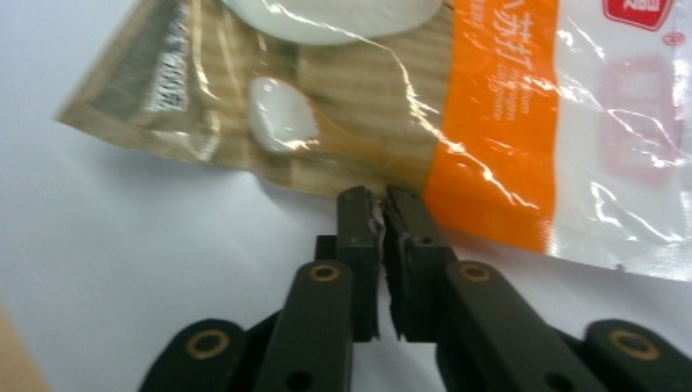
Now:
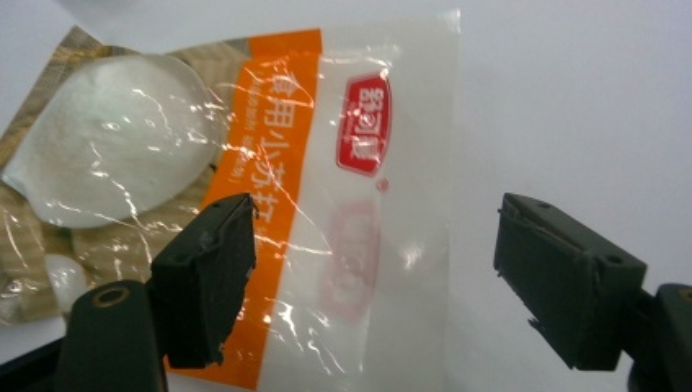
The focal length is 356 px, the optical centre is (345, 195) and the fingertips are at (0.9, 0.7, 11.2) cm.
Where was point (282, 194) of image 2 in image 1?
[533, 46]
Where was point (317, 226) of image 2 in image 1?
[585, 82]
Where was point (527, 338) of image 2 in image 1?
out of view
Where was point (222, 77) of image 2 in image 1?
out of view
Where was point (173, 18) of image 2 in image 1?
out of view
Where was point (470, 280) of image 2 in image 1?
out of view
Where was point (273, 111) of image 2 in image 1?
out of view
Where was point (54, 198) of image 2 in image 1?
[277, 4]
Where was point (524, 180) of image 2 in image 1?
out of view
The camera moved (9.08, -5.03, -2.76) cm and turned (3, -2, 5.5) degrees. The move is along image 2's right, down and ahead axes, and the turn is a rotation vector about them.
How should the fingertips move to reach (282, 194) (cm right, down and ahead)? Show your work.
In image 1: (533, 46)
Lens distortion: small
Without the rotation = (533, 46) rotated by (-3, 2, -5.5) degrees = (531, 47)
Parallax in x = 531 - 282 = 249 px
Pixels from centre = 531 - 345 = 186 px
Depth = (focal length * move right - pixels from centre * move ahead) / parallax = (356 * 9.08 - 186 * (-2.76)) / 249 = (3232.48 - (-513.36)) / 249 = 3745.84 / 249 = 15.0 cm
Right of the camera = (x - centre x) * depth / focal length = (282 - 345) * 15.0 / 356 = -2.7 cm
Down from the camera = (y - centre y) * depth / focal length = (194 - 195) * 15.0 / 356 = 0.0 cm
From the fingertips = (right, down, depth) - fingertips = (-2.7, 0.0, 15.0) - (0.9, 0.7, 11.2) = (-3.6, -0.7, 3.8) cm
Would the fingertips close on that exact spot? no
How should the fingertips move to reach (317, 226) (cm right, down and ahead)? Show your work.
In image 1: (585, 82)
Lens distortion: small
Without the rotation = (585, 82) rotated by (-3, 2, -5.5) degrees = (588, 77)
Parallax in x = 588 - 317 = 271 px
Pixels from centre = 588 - 345 = 243 px
Depth = (focal length * move right - pixels from centre * move ahead) / parallax = (356 * 9.08 - 243 * (-2.76)) / 271 = (3232.48 - (-670.68)) / 271 = 3903.16 / 271 = 14.4 cm
Right of the camera = (x - centre x) * depth / focal length = (317 - 345) * 14.4 / 356 = -1.1 cm
Down from the camera = (y - centre y) * depth / focal length = (226 - 195) * 14.4 / 356 = 1.3 cm
From the fingertips = (right, down, depth) - fingertips = (-1.1, 1.3, 14.4) - (0.9, 0.7, 11.2) = (-2.0, 0.6, 3.2) cm
Would the fingertips close on that exact spot? no
